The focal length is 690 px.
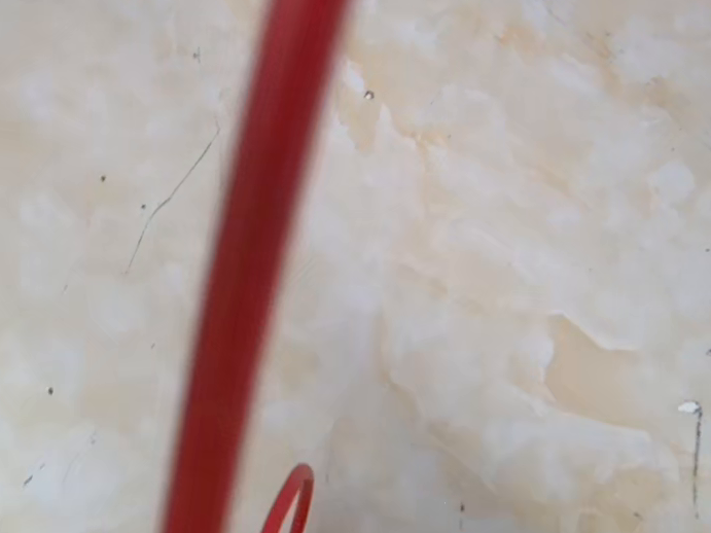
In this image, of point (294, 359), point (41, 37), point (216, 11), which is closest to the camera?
point (294, 359)

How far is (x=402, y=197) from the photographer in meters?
0.26

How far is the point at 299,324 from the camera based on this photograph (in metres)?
0.23

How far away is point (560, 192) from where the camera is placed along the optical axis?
280mm

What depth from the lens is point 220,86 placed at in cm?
26.1

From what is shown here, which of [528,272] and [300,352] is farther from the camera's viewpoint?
[528,272]

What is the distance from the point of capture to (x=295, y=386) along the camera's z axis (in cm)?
22.5

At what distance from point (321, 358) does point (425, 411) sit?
0.118 feet

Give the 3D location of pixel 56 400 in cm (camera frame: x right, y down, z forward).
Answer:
(-9.4, 3.9, 20.1)

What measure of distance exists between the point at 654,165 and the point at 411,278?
102 mm

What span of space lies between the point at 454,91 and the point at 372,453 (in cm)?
13.4

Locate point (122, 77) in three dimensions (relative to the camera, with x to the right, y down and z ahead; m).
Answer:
(-0.087, -0.066, 0.252)

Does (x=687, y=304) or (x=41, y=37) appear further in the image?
(x=687, y=304)

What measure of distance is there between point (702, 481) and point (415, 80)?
6.19 inches

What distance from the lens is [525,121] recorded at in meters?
0.29

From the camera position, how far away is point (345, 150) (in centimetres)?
26.4

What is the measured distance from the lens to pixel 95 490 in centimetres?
19.4

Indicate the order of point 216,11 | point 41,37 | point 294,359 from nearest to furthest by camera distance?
point 294,359
point 41,37
point 216,11

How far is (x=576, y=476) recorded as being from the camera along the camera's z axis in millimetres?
239

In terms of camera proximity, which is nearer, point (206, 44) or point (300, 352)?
point (300, 352)

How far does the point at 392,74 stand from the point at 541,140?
2.28 inches

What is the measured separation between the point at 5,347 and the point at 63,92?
94 mm

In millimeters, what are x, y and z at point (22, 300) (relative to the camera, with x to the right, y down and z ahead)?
(-109, 10, 210)
